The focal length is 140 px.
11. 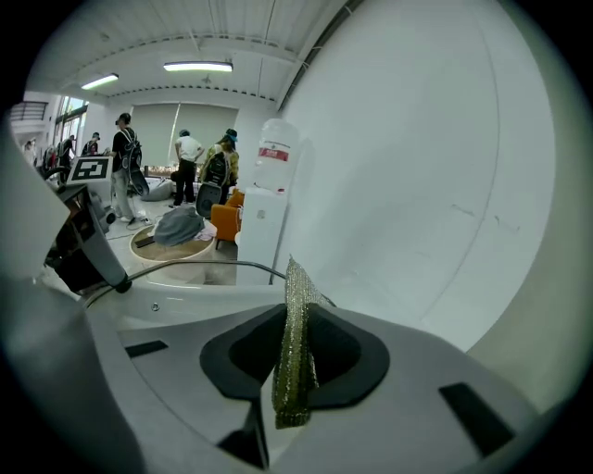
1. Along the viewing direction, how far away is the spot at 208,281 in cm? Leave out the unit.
111.7
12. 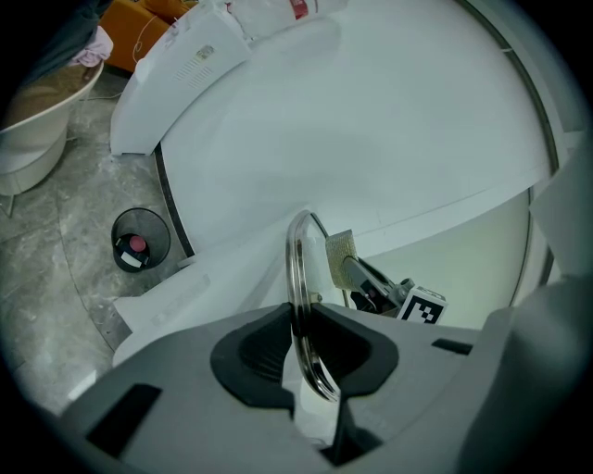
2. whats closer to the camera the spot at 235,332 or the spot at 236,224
spot at 235,332
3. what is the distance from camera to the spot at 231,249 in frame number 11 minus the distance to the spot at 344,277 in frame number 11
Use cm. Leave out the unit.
129.7
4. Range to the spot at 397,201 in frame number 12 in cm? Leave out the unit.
41.6
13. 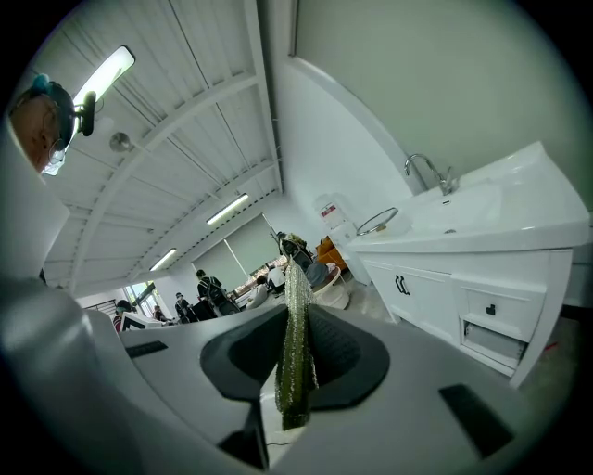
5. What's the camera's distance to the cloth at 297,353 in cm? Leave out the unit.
7.7
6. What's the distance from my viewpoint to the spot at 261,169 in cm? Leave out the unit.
296.0
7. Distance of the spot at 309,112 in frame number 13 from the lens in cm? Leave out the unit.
112.8
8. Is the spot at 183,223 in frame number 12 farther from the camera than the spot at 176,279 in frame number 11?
Nope.
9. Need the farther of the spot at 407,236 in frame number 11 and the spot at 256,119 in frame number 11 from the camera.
spot at 256,119 in frame number 11
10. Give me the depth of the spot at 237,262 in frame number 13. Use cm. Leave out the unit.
480.1
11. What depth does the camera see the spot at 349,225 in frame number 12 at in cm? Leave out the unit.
47.8
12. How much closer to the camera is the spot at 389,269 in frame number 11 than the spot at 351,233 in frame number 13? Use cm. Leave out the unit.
148.7
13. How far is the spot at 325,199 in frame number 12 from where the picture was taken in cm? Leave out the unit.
47.3
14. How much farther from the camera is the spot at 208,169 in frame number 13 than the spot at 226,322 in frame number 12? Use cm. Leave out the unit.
211.0
